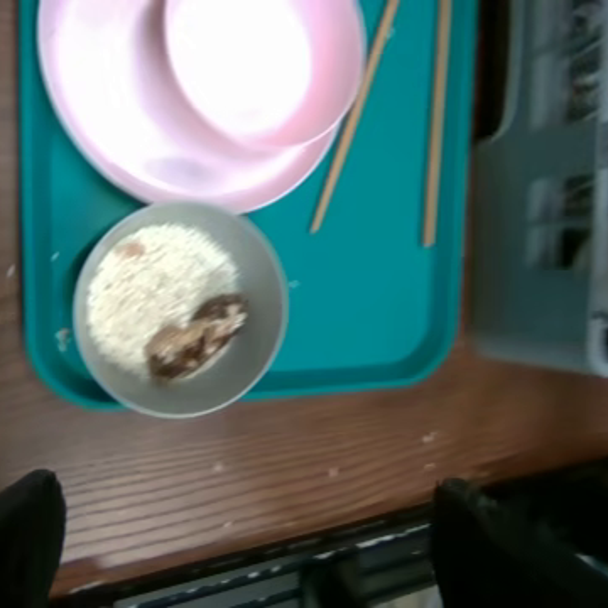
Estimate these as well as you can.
### Measure the sideways offset of the chopstick at pixel (x=340, y=161) from the jaws. Measure in cm.
6.1 cm right

### what's the forward distance to the chopstick at pixel (x=340, y=161) from the fingertips along the gripper's pointing direction
Measure in cm.
30.6 cm

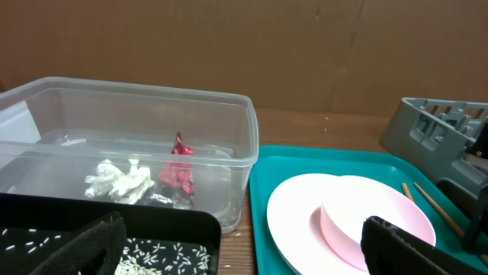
### Measure the sideways offset of the chopstick at pixel (x=450, y=221) from the jaws. Measure in cm.
28.8 cm right

### what's the forward distance to the chopstick at pixel (x=450, y=221) from the fingertips along the gripper's pointing direction
Measure in cm.
18.8 cm

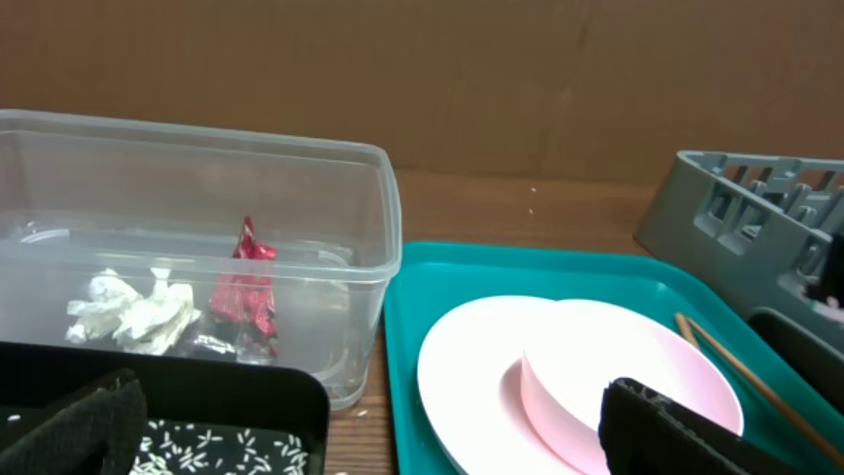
### Measure the sideways offset of the chopstick at pixel (x=766, y=390) from the jaws. Measure in cm.
28.4 cm right

### what's the forward distance to the chopstick at pixel (x=766, y=390) from the fingertips along the gripper's pointing direction
Measure in cm.
18.6 cm

